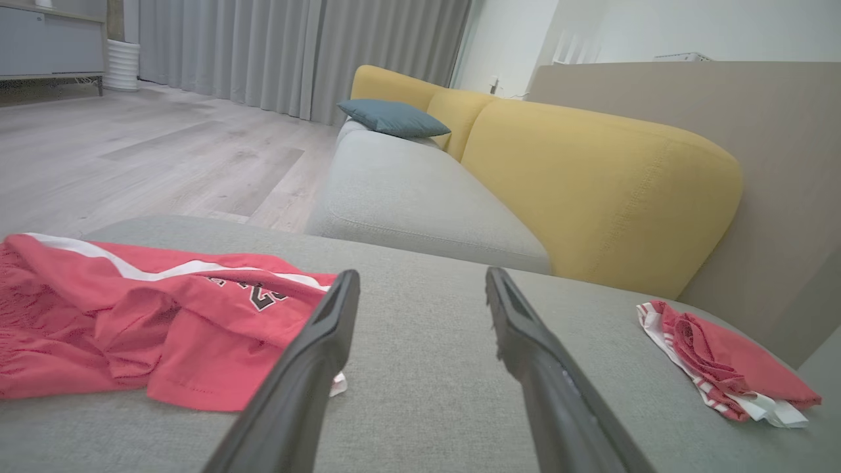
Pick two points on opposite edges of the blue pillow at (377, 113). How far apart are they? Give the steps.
Real size ~ 64.7 cm
Endpoints: (337, 104), (450, 131)
Apparent size = sqrt((450 - 337)**2 + (131 - 104)**2) = 116 px
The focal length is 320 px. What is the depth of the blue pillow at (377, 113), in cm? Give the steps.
Depth = focal length * real size / apparent size = 320 * 64.7 / 116 = 178.5 cm
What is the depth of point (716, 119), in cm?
78.8
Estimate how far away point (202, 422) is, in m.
0.20
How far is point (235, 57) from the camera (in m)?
3.06
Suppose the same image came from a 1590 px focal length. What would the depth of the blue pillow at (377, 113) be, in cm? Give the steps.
Depth = focal length * real size / apparent size = 1590 * 64.7 / 116 = 886.8 cm
